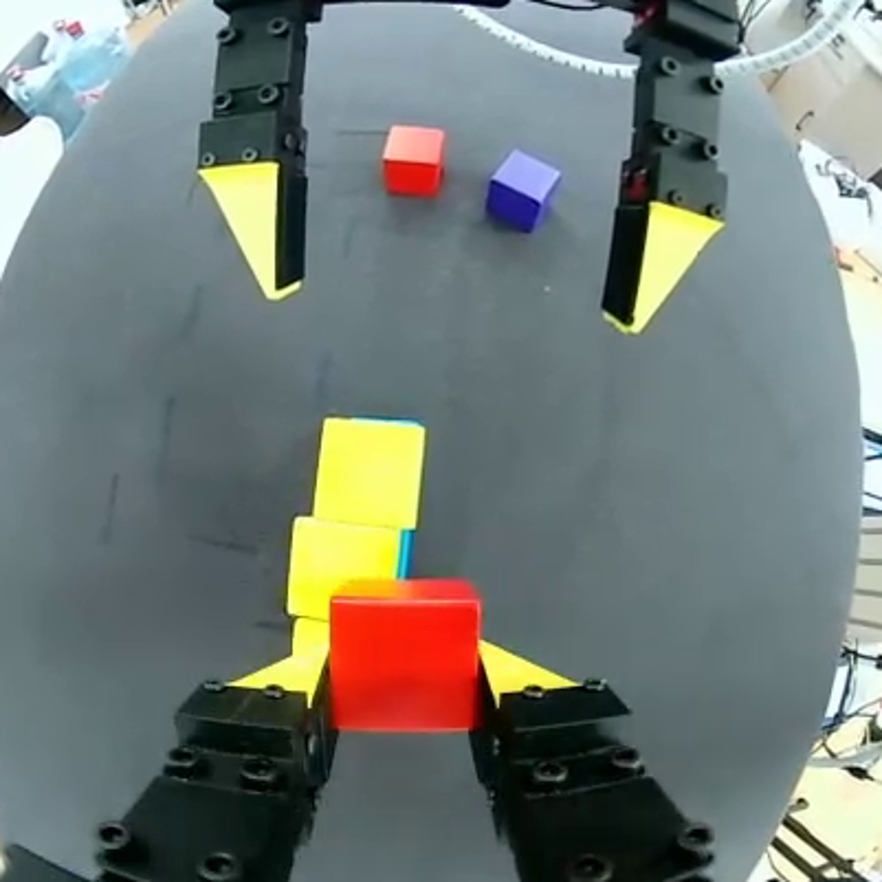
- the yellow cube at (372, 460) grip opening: 3.1 centimeters.
